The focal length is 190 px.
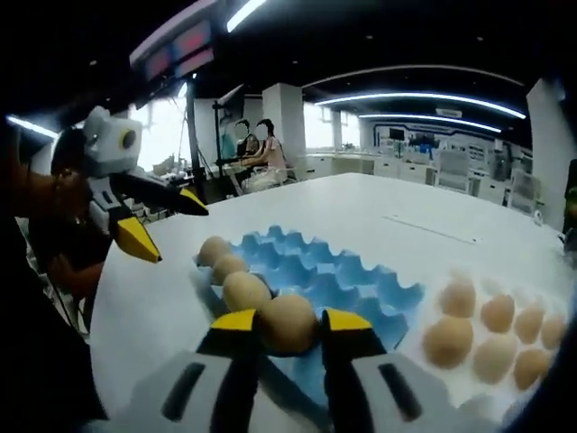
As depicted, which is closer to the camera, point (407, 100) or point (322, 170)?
point (322, 170)

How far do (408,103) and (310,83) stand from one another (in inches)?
134.30

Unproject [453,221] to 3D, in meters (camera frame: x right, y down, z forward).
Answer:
(0.414, -0.005, 0.349)

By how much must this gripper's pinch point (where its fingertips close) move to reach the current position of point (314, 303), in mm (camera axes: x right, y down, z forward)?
(10, 17, 31)

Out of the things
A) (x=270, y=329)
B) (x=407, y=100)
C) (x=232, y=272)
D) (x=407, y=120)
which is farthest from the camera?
(x=407, y=120)

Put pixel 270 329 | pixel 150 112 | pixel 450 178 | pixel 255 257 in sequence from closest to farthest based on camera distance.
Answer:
pixel 270 329 → pixel 255 257 → pixel 450 178 → pixel 150 112

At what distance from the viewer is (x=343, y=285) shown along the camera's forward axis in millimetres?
171

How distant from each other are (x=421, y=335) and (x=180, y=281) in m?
0.278

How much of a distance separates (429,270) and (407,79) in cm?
475.0

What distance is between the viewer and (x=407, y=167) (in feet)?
6.808

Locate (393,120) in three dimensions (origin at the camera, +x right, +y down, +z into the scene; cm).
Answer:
(368.6, -369.4, 534.6)

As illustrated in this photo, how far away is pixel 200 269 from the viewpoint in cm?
19.9

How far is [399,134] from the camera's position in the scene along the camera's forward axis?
4.479 metres

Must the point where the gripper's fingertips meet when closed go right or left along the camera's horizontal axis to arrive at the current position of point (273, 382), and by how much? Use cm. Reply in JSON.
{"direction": "left", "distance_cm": 2.4}

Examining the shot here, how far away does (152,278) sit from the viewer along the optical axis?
223 millimetres

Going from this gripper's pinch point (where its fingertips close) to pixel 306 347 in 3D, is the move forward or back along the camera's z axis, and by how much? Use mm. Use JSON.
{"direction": "back", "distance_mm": 23}

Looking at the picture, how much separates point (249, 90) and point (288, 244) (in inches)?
204.00

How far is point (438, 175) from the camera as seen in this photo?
1.754m

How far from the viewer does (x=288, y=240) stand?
0.891ft

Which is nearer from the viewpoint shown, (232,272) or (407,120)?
(232,272)

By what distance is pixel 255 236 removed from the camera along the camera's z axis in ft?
0.901

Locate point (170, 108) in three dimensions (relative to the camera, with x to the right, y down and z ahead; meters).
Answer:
(-2.697, -2.580, 3.048)

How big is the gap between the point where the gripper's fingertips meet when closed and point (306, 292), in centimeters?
3.9

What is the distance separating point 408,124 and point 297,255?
734.9 cm

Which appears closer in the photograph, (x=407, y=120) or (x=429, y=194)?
(x=429, y=194)

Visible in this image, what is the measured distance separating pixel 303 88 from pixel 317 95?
0.731 meters

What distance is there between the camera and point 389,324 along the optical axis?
0.123 meters
